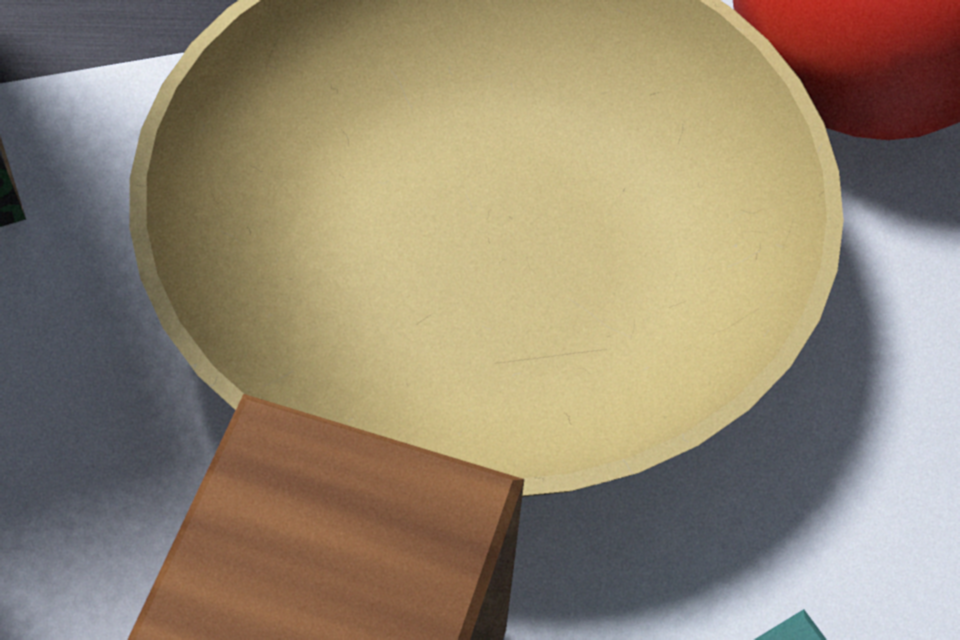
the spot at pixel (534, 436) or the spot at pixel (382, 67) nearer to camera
The spot at pixel (534, 436).
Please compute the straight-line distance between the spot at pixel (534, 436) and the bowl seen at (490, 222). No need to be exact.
About 5 cm.
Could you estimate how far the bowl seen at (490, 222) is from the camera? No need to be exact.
About 29 cm.
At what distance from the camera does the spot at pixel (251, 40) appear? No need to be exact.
About 29 cm.
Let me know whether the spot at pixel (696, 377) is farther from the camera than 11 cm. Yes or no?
Yes.
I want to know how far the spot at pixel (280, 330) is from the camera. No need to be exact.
About 27 cm.
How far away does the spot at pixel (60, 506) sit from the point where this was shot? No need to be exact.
About 26 cm.
